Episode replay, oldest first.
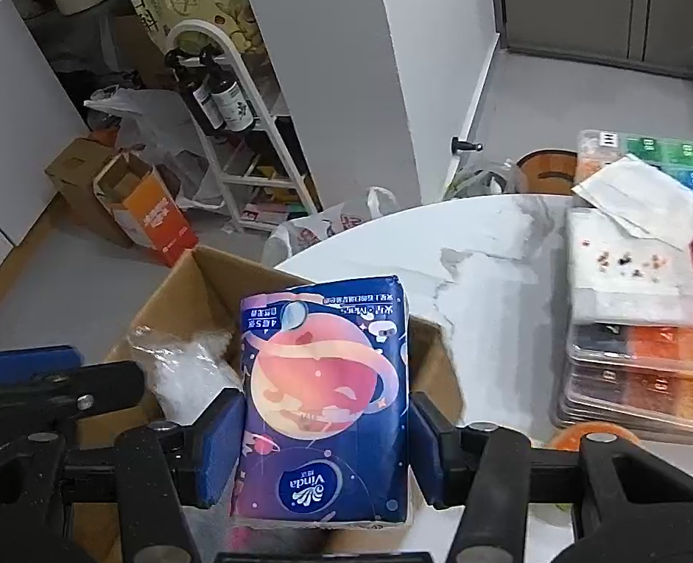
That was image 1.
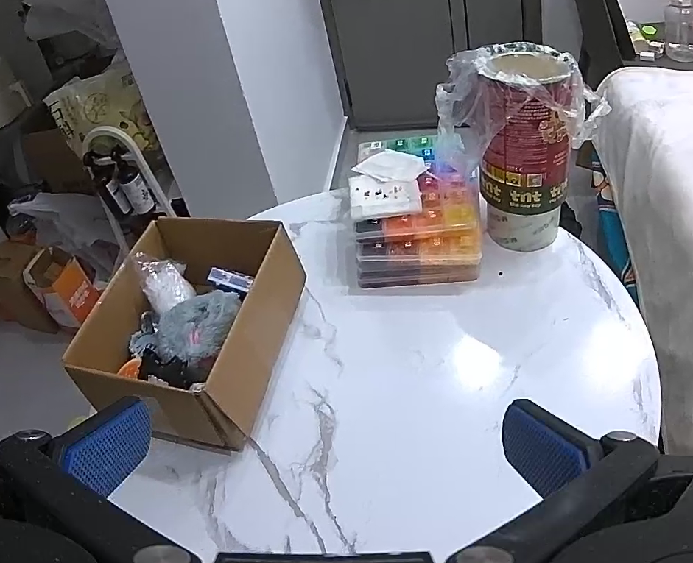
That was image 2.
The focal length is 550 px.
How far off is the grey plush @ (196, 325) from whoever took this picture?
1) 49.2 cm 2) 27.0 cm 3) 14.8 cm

1)

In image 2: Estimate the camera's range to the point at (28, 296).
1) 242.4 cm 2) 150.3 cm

2)

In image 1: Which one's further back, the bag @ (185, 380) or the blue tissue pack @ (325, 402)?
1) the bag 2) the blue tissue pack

1)

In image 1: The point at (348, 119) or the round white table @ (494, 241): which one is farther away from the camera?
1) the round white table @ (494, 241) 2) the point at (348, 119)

2)

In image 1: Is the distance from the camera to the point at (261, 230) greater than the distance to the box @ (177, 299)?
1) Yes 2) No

1)

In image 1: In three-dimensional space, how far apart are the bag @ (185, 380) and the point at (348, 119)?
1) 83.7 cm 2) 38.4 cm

1)

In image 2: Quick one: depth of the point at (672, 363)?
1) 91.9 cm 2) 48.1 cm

1)

